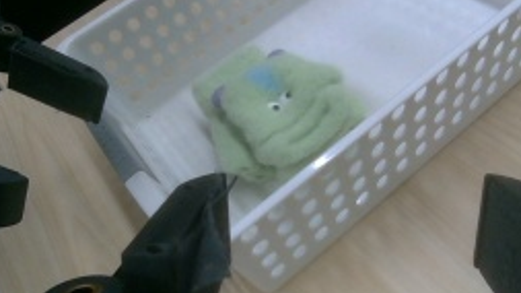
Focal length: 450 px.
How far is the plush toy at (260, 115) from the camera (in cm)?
27.5
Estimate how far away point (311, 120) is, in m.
0.25
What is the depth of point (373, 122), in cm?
19.4
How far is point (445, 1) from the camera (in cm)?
34.6
